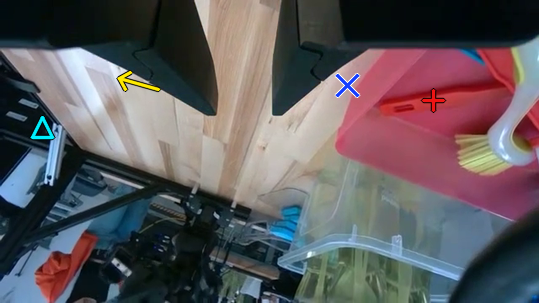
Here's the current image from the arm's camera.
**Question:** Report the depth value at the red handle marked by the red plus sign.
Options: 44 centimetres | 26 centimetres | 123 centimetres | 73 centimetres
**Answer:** 26 centimetres

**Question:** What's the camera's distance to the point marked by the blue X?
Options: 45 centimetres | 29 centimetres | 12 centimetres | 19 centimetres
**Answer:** 29 centimetres

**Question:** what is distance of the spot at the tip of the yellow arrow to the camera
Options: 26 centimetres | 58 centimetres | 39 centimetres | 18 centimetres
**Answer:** 39 centimetres

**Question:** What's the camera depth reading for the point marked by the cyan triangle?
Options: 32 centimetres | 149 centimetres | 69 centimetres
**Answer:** 69 centimetres

